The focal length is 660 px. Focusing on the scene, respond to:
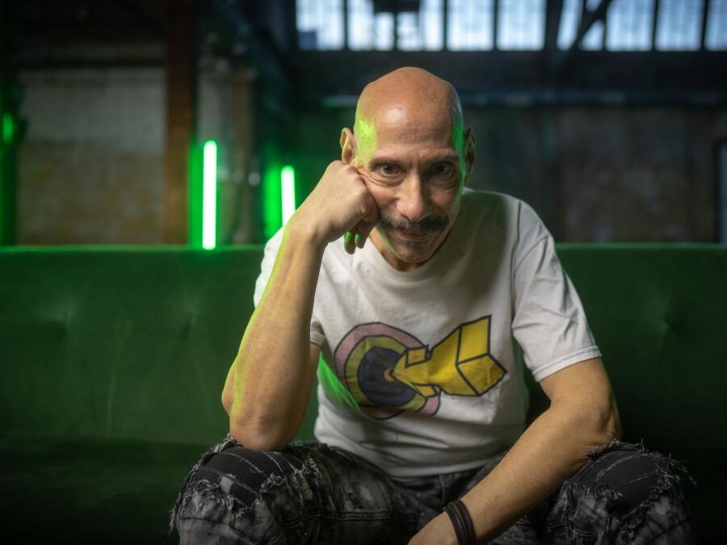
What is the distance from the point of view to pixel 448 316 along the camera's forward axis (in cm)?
125

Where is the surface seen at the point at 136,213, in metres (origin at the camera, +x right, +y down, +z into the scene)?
(-3.79, -0.99, 11.24)

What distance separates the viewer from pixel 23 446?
5.63ft

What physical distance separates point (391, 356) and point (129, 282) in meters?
0.94

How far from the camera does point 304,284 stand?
1112mm

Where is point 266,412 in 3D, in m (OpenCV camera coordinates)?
(-0.16, 0.23, 1.08)

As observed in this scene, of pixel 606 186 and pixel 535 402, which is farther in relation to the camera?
pixel 606 186

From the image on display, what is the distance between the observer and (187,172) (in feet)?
18.6

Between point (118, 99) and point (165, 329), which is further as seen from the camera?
point (118, 99)

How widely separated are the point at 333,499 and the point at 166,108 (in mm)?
5303

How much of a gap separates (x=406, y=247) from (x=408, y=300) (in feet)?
0.41

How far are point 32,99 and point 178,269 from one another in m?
11.2

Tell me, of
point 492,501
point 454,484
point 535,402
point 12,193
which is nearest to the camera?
point 492,501

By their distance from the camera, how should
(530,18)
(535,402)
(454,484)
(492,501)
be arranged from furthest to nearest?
(530,18) > (535,402) > (454,484) > (492,501)

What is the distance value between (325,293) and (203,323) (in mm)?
643

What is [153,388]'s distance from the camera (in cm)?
181

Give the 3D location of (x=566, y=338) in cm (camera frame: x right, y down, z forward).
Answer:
(35, 11, 112)

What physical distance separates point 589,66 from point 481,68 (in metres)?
1.82

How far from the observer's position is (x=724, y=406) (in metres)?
1.67

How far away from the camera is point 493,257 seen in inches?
50.1

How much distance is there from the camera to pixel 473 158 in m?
1.32

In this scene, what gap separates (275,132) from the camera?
1034 centimetres

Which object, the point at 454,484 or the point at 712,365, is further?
the point at 712,365
